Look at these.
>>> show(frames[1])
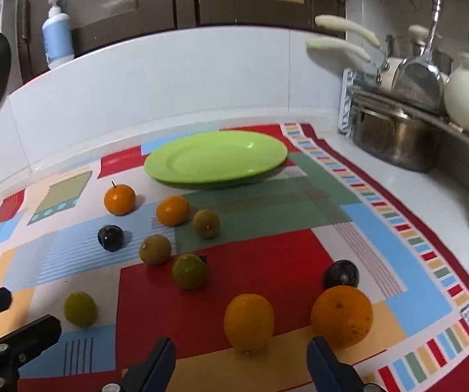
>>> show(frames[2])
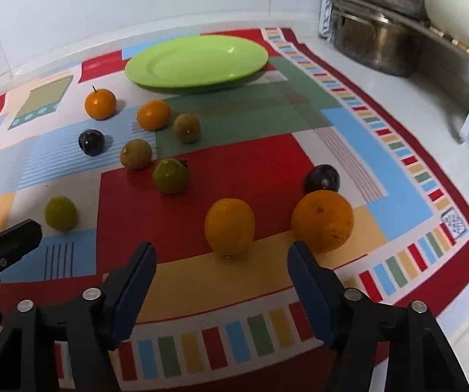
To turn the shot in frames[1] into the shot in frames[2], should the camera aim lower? yes
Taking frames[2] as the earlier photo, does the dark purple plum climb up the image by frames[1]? no
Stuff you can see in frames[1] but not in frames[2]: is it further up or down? up
